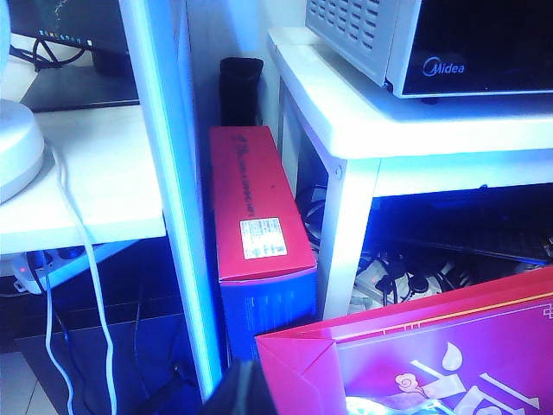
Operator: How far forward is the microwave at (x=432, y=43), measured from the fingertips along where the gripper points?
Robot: Approx. 0.29 m
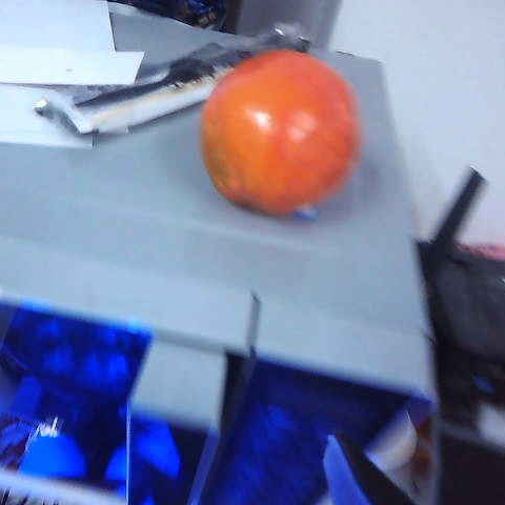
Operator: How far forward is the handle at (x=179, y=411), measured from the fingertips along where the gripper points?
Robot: Approx. 0.06 m
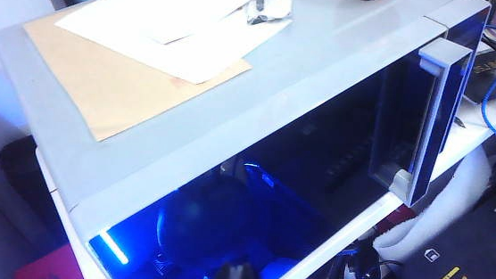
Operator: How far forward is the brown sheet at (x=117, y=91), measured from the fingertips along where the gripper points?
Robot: Approx. 0.25 m
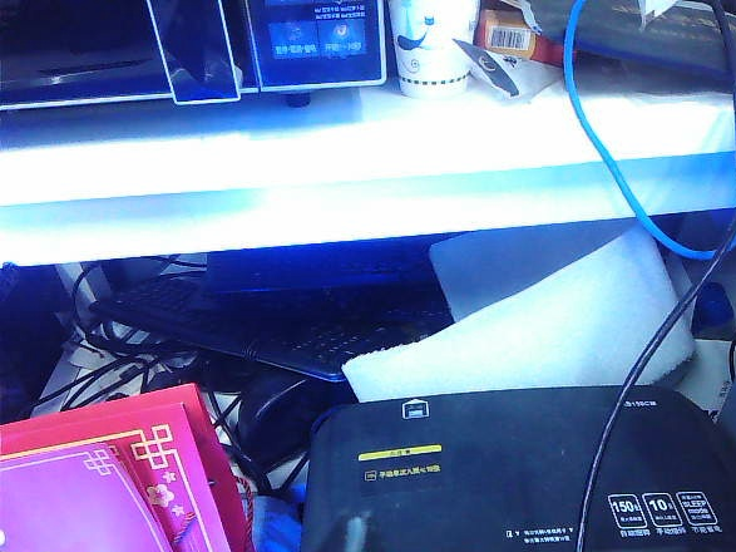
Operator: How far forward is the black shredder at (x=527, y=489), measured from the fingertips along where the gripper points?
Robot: Approx. 0.22 m
